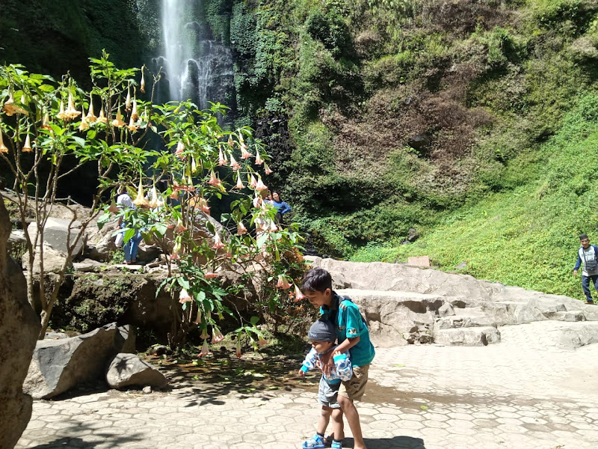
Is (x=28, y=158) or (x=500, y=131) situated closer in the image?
(x=28, y=158)

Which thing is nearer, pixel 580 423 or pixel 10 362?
pixel 10 362

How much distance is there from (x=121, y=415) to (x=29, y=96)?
8.22 feet

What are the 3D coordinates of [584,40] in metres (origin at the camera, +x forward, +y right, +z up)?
(18.23, 10.78, 6.92)

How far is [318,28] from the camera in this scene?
19797 mm

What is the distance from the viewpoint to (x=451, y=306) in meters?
8.07

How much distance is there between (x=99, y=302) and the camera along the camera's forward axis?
17.8ft

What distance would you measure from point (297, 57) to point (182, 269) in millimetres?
17420

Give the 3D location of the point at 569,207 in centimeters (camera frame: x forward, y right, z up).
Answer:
(1315, 736, 46)

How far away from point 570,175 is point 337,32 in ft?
34.4

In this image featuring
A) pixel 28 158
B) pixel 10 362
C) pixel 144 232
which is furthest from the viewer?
pixel 28 158

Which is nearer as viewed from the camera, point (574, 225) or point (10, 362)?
point (10, 362)

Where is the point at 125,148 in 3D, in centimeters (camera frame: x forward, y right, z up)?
(448, -161, 70)

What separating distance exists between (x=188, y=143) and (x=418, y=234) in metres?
14.3

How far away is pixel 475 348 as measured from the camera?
6.84 meters

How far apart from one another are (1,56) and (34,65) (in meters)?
0.96

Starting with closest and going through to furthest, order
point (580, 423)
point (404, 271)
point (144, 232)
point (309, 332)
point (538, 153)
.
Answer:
point (309, 332)
point (580, 423)
point (144, 232)
point (404, 271)
point (538, 153)

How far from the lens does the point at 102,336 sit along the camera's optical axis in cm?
429

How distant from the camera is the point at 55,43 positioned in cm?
1585

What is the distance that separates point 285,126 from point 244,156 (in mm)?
15676

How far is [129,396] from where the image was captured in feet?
12.9

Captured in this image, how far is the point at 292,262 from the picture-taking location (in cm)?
587

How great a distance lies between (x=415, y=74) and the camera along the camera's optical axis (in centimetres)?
1955
